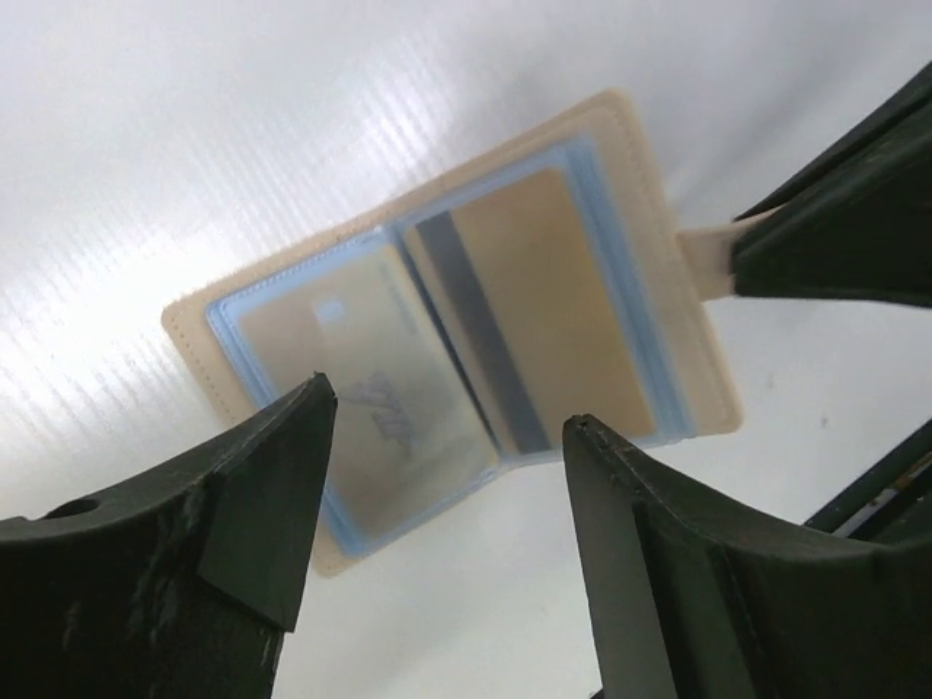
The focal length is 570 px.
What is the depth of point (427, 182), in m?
0.188
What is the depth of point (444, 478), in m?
0.203
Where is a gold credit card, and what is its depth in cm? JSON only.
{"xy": [506, 265], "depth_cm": 17.0}
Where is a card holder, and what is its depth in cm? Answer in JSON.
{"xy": [516, 297], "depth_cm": 17.3}
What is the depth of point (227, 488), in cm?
9.0
